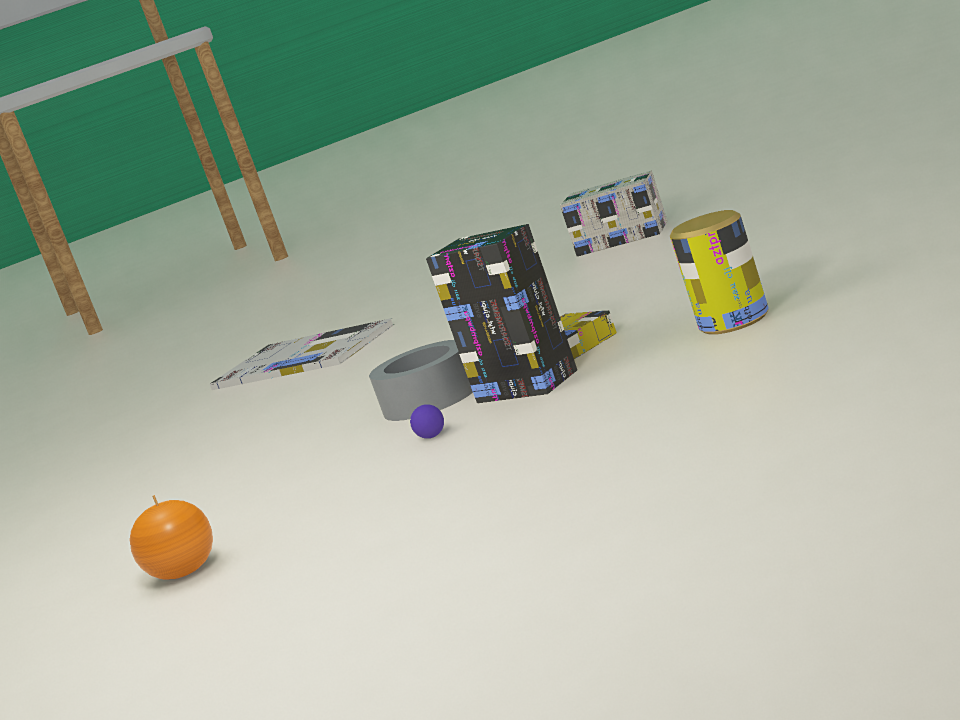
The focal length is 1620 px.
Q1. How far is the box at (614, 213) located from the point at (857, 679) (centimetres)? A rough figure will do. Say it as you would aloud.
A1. one hundred thirty-five centimetres

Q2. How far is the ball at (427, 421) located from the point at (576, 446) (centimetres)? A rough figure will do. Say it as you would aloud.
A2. twenty-one centimetres

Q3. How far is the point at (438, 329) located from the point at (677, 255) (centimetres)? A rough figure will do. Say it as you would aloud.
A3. fifty-two centimetres

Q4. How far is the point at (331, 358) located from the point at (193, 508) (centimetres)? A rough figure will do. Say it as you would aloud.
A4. sixty-five centimetres

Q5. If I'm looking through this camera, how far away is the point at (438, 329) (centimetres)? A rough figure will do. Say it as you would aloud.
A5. two hundred nine centimetres

